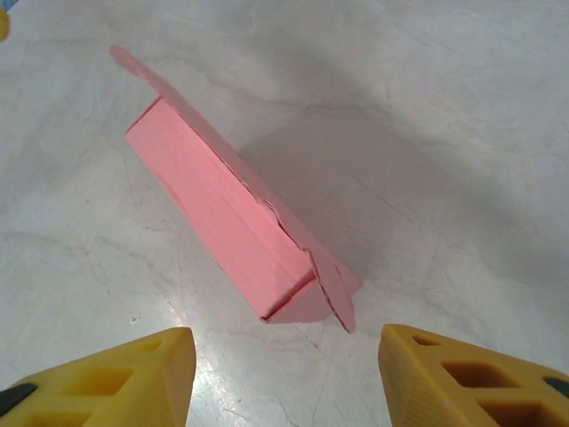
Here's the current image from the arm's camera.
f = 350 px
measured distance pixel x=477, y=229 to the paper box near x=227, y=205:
6.6 inches.
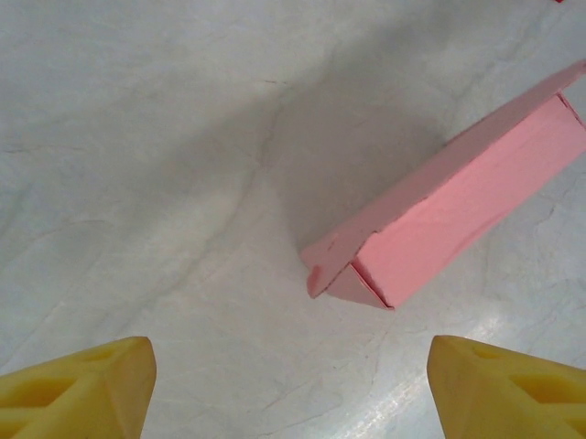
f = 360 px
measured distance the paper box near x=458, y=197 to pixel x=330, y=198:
4.4 inches.
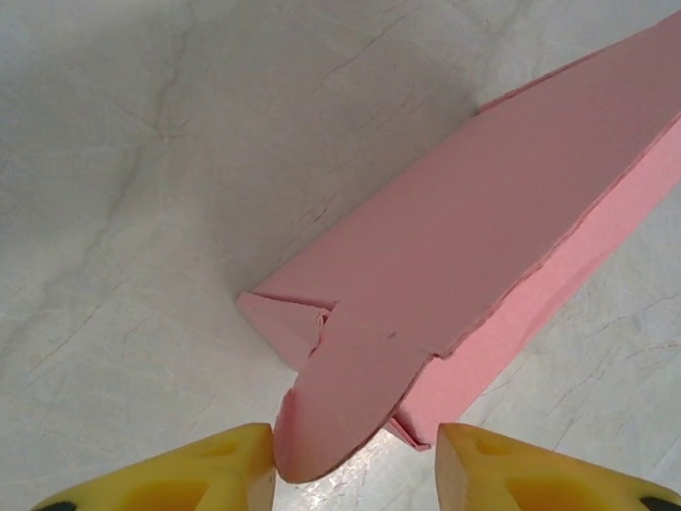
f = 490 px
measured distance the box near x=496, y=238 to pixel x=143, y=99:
6.1 inches.
